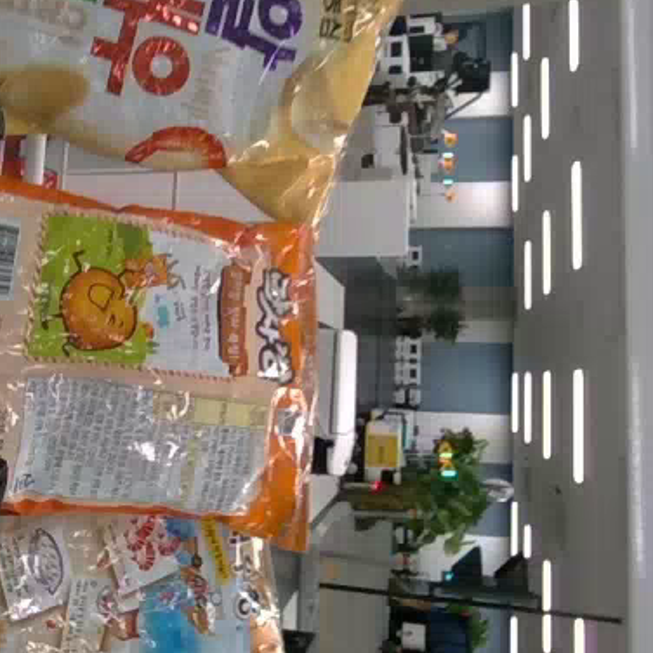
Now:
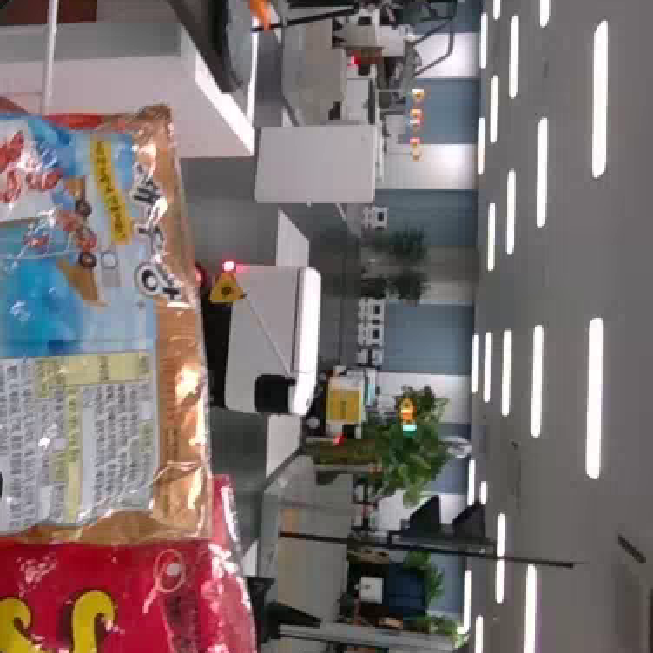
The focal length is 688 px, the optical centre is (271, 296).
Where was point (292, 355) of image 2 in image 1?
[330, 416]
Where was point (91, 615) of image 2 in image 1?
out of view
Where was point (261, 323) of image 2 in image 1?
hidden
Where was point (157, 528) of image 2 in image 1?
out of view
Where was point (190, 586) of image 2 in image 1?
out of view
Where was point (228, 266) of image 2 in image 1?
hidden
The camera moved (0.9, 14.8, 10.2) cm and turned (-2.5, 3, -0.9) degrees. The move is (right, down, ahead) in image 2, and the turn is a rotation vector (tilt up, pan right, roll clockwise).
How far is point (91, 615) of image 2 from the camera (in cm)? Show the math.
Same point in image 1: out of view, so can't triangulate
Depth: about 24.3 cm
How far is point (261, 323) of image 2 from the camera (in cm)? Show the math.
Same point in image 1: hidden, so can't triangulate
Depth: about 319.8 cm
